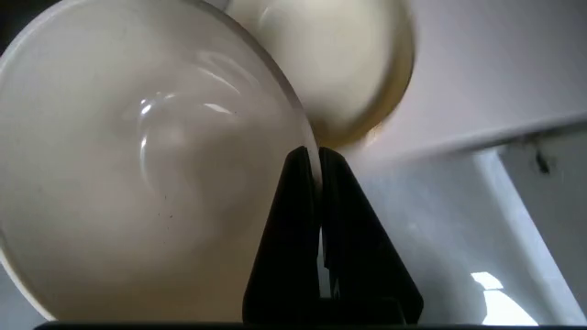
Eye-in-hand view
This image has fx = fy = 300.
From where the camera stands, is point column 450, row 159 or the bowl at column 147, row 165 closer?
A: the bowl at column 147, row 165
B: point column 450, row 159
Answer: A
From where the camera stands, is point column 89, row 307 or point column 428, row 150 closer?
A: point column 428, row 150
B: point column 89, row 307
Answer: B
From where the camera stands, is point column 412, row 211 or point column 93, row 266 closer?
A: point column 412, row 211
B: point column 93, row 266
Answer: B
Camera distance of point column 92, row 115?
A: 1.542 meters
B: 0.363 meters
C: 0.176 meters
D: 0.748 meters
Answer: C
